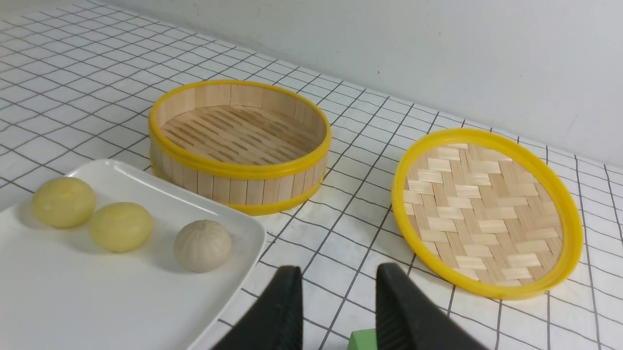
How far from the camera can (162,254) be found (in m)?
0.422

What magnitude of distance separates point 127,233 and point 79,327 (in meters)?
0.087

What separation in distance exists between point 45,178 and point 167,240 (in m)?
0.180

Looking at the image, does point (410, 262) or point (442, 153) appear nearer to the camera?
point (410, 262)

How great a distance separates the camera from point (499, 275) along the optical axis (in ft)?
1.527

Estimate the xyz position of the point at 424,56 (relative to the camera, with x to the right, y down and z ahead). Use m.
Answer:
(0.199, -0.216, 0.776)

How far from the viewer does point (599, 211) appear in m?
0.613

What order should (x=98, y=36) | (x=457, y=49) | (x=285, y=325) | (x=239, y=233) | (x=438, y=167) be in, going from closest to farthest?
(x=285, y=325) → (x=239, y=233) → (x=438, y=167) → (x=457, y=49) → (x=98, y=36)

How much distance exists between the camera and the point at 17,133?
561 mm

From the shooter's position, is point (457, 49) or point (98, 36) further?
point (98, 36)

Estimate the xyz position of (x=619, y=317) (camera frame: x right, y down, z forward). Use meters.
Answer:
(0.317, 0.143, 0.453)

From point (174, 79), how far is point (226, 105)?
170 millimetres

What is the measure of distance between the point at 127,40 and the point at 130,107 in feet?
0.877

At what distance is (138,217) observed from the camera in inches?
16.30

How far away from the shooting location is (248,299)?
1.310 ft

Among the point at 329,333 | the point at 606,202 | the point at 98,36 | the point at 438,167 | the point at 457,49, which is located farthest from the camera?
the point at 98,36

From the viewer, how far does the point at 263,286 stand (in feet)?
1.359

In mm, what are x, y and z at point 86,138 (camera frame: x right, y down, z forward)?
(-289, -52, 573)

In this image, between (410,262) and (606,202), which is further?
(606,202)

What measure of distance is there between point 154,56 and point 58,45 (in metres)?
0.164

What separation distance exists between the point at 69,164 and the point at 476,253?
0.479m

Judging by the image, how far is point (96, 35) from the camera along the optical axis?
844 millimetres

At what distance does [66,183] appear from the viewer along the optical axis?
428 mm
